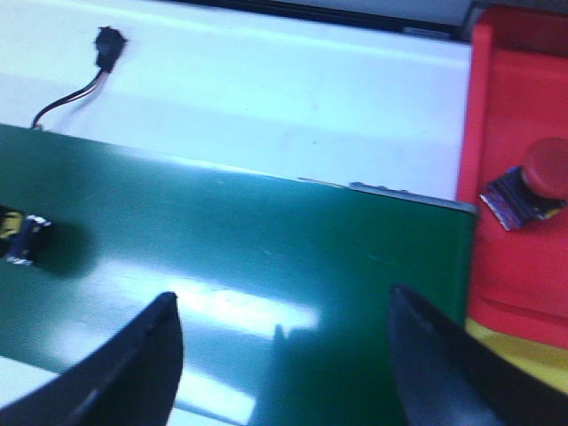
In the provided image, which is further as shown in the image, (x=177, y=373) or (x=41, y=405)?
(x=177, y=373)

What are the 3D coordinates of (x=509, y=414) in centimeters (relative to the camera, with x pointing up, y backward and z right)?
(-3.0, -6.2, 3.2)

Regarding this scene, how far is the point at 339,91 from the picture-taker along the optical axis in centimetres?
37.5

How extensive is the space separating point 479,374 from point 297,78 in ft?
1.110

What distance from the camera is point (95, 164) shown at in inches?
11.50

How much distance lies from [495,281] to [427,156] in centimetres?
10.6

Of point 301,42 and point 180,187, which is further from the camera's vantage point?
point 301,42

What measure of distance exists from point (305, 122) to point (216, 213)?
0.441 feet

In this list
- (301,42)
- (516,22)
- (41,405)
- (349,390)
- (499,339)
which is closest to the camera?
(41,405)

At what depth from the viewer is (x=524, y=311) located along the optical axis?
295mm

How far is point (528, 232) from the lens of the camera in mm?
323

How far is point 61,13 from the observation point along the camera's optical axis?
0.426m

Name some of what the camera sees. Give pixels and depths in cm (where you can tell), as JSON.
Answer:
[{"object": "yellow strip", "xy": [524, 351], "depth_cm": 29.0}, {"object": "cable", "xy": [106, 49]}, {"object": "red tray", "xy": [511, 106], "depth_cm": 35.5}]

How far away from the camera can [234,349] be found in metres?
0.251

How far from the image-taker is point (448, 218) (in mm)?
262

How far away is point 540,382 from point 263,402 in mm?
196

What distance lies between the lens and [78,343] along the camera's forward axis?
0.852 ft

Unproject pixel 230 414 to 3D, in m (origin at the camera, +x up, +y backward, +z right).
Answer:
(-0.116, -0.241, -0.028)
